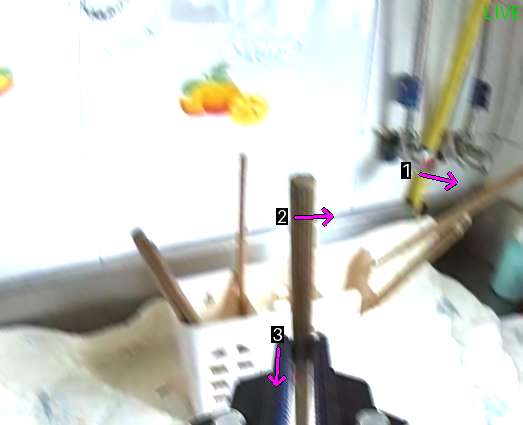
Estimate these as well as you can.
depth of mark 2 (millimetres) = 499
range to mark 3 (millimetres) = 91
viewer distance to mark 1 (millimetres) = 599
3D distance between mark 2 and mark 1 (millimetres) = 270
